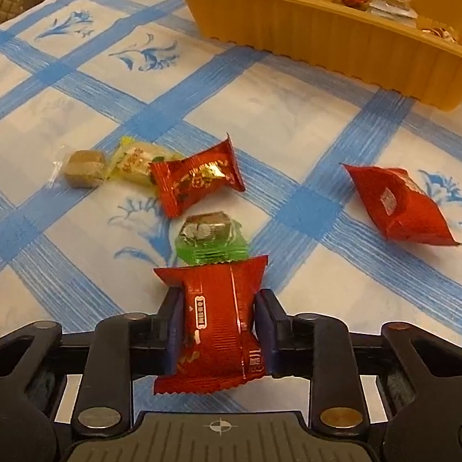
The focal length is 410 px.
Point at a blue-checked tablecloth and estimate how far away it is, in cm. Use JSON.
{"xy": [332, 160], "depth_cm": 24.0}
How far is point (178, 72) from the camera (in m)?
0.301
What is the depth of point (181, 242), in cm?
16.0
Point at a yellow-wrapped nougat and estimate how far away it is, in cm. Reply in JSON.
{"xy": [138, 163], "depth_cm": 22.7}
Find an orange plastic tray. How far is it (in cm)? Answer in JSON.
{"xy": [332, 50], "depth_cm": 27.9}
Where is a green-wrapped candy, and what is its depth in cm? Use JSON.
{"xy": [213, 240], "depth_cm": 15.6}
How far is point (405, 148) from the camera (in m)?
0.246
